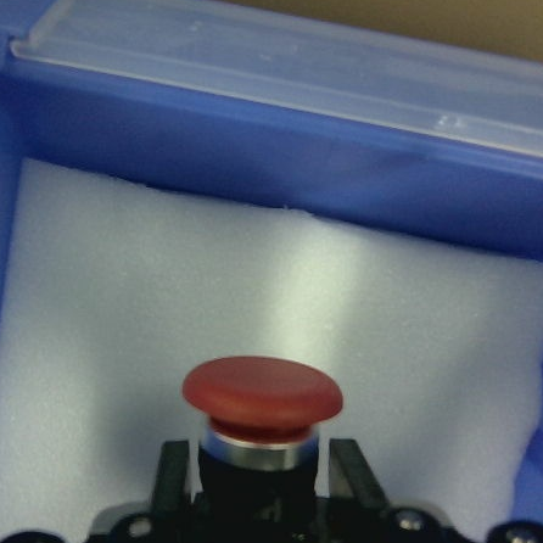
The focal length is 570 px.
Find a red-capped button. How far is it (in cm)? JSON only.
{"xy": [256, 397], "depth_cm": 13.7}
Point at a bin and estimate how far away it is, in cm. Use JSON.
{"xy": [426, 140], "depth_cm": 13.6}
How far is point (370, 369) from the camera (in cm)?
18.0
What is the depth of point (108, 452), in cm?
18.7
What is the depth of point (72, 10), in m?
0.140
